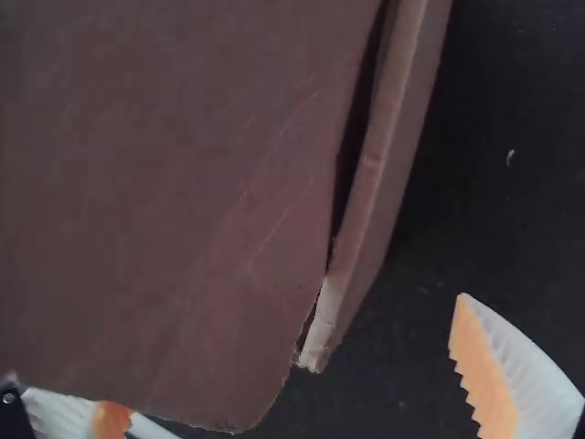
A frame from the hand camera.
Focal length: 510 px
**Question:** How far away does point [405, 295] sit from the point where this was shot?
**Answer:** 20.7 cm

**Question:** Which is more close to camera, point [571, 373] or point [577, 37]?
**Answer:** point [577, 37]

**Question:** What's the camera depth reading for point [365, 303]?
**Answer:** 21.4 cm

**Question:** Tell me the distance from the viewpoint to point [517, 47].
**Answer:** 16.6 cm

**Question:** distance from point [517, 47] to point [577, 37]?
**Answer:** 2.8 cm

